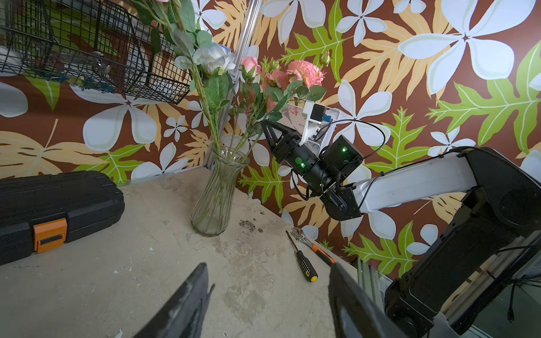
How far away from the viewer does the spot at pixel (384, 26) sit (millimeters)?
About 566 millimeters.
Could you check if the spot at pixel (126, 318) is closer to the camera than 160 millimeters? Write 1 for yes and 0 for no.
0
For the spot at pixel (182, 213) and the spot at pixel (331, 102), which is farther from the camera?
That's the spot at pixel (331, 102).
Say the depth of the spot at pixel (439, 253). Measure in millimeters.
Depth: 324 millimeters.
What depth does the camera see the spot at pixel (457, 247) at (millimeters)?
311 millimeters or so.
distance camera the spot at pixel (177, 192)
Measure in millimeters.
Somewhere near 615 millimeters.
